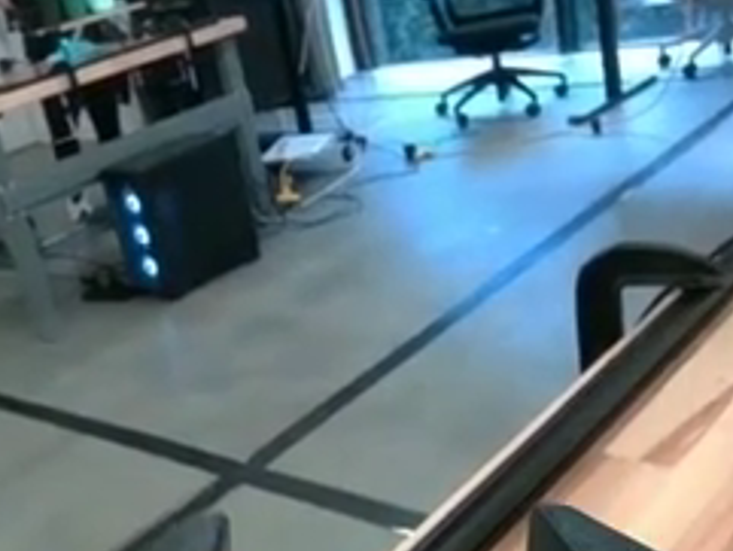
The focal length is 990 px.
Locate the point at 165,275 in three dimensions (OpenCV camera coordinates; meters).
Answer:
(-0.710, 0.002, 3.443)

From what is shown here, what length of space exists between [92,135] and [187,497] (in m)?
1.843

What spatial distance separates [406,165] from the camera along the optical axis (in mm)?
4532

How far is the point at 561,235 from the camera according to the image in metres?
3.346

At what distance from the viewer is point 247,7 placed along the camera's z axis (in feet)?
15.630

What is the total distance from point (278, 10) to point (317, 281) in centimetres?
194.9

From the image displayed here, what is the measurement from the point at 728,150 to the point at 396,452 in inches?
87.38

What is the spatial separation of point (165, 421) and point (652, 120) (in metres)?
2.782

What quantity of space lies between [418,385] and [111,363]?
3.533 feet

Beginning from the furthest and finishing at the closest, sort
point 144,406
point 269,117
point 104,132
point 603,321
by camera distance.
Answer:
point 269,117 > point 104,132 > point 144,406 > point 603,321

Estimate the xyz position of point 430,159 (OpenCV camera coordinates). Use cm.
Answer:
(27.6, -51.1, 456.5)

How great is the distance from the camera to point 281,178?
4.282m

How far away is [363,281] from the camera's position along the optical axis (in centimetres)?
330.7

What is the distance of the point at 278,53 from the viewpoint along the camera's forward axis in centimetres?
496.2

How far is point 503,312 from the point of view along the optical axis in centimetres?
285.2

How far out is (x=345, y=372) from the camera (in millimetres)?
2674

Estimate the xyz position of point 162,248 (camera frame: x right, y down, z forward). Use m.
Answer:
(-0.713, -0.093, 3.415)

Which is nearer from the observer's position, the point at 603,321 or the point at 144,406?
the point at 603,321

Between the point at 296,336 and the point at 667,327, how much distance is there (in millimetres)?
2350

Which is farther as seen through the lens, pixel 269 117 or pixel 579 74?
pixel 579 74

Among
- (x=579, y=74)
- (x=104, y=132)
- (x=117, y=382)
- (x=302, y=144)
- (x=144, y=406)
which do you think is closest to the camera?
(x=144, y=406)

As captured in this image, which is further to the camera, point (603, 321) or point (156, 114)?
point (156, 114)

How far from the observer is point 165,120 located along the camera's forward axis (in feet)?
11.738
